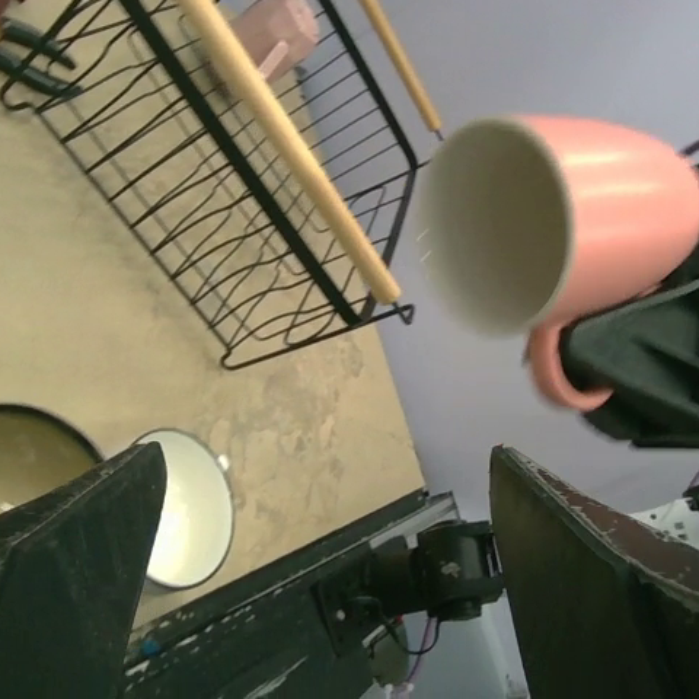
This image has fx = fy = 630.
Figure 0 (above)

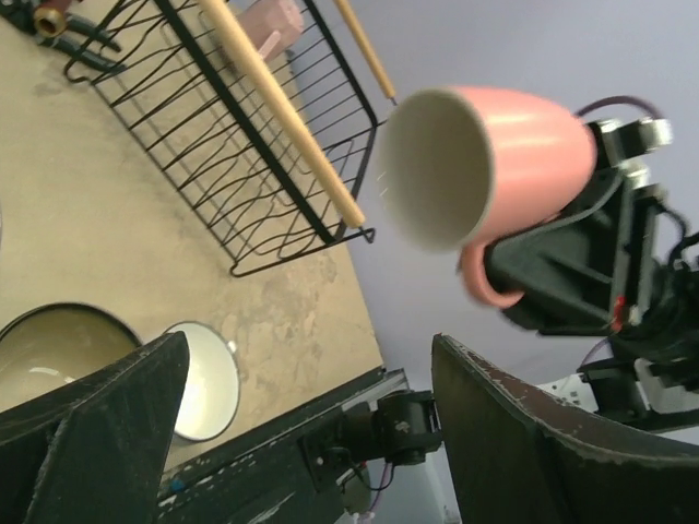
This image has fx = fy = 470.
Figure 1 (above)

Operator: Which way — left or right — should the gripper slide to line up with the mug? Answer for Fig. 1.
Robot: right
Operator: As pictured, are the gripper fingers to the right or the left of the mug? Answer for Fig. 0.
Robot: left
